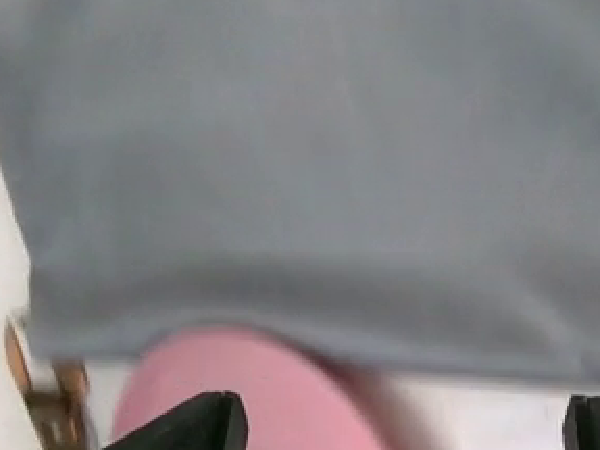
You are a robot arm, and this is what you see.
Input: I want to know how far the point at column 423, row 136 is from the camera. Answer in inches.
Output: 13.8
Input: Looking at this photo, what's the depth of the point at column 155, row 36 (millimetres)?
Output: 435
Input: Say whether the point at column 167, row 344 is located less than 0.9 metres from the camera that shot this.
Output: yep
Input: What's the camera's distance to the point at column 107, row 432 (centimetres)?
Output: 51.1
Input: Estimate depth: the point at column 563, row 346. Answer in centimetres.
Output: 32.7
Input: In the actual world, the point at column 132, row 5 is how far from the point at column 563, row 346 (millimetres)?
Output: 275
